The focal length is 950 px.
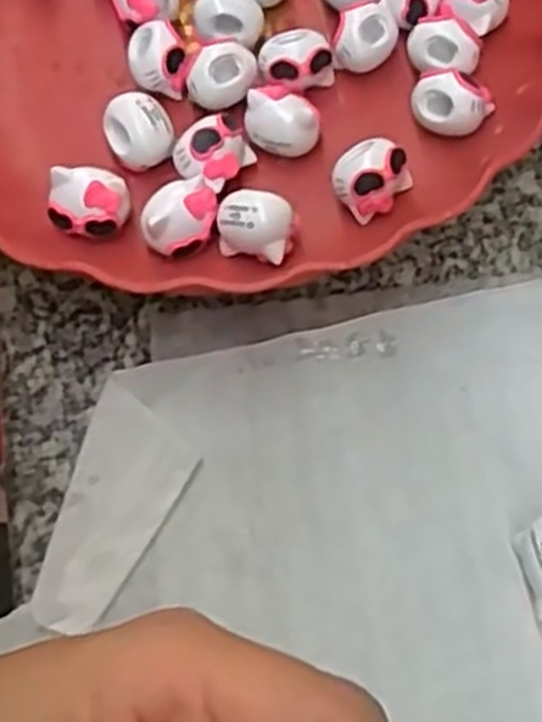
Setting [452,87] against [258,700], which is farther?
[452,87]

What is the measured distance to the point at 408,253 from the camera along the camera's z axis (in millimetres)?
315

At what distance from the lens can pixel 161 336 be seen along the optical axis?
310 mm

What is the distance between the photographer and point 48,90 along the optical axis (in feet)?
1.150

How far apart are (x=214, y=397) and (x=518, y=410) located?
9.3 cm

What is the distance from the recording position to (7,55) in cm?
35.4

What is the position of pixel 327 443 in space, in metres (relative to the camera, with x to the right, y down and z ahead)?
(0.017, 0.024, 0.292)

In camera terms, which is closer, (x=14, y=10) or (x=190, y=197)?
(x=190, y=197)

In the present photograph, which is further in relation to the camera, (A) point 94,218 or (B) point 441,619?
(A) point 94,218

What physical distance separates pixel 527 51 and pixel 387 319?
0.110 metres

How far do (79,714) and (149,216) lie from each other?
16.8cm

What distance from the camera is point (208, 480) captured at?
0.288 meters

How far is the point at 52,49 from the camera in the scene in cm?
35.6

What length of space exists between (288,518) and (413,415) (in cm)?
4.8

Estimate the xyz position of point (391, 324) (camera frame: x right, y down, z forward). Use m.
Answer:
(0.038, -0.012, 0.298)

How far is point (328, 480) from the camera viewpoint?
28.9 cm

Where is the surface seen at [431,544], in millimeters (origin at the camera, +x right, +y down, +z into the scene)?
(47, 52, 280)

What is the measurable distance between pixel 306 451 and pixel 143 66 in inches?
5.69

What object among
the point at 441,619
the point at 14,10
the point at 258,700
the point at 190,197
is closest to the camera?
the point at 258,700

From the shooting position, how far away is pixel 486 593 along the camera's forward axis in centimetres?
27.3

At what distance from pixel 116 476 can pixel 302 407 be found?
58 millimetres

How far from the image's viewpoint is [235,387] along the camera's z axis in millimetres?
298

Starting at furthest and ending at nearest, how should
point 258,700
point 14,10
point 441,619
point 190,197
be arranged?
point 14,10
point 190,197
point 441,619
point 258,700
